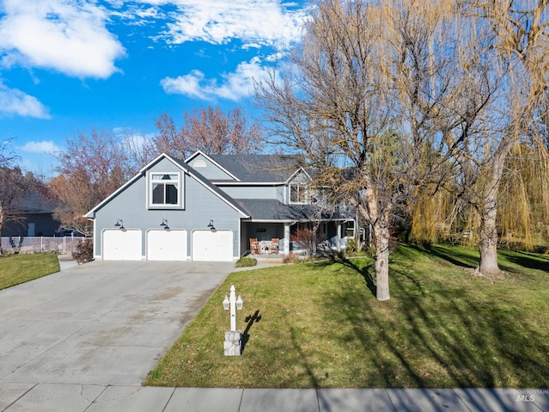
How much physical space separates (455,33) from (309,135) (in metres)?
4.89

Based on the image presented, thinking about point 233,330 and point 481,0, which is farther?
point 481,0

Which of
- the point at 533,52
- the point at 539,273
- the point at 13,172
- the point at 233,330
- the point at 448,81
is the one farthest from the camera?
the point at 13,172

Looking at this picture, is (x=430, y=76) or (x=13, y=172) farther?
(x=13, y=172)

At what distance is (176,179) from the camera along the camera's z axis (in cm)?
1771

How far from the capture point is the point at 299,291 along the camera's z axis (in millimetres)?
11274

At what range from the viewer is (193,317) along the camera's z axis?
347 inches

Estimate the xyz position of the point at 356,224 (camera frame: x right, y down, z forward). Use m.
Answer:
(4.88, 1.14, 20.13)

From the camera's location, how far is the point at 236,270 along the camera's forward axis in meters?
15.3

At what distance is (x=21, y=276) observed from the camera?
14.0 meters

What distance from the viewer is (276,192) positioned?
2052 cm

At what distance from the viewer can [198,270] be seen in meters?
15.3

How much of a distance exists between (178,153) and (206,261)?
21.4 m

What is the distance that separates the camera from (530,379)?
5.51 metres

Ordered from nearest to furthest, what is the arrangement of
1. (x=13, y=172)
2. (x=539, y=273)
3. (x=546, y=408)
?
(x=546, y=408)
(x=539, y=273)
(x=13, y=172)

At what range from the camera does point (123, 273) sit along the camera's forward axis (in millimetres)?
14528

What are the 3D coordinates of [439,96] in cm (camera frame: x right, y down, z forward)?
(388, -257, 792)

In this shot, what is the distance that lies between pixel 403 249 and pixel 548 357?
13.6 metres

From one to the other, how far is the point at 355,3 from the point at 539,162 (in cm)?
741

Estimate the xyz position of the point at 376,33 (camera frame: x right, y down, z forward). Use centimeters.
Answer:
(273, -462, 899)

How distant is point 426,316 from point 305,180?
5.41 m

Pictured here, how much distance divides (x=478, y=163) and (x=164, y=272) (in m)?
12.6

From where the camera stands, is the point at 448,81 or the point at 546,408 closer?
the point at 546,408
